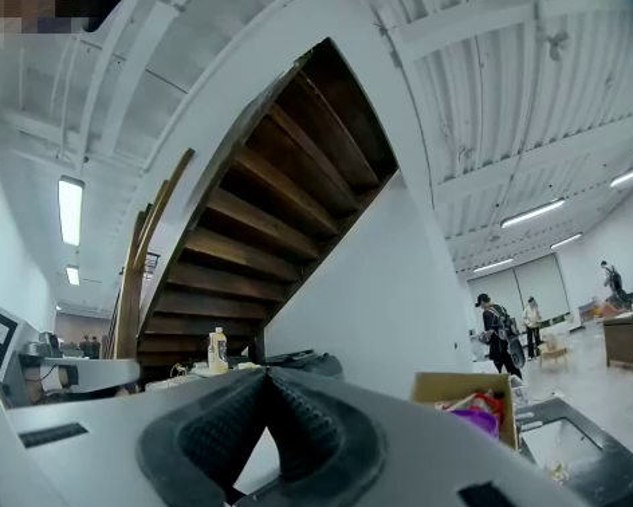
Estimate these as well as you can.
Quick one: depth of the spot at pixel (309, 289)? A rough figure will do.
2.0 m
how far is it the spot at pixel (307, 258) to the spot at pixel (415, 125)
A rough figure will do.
1.4 m
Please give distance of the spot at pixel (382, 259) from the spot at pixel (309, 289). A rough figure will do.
0.7 m
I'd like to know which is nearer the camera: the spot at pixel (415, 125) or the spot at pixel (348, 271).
the spot at pixel (415, 125)
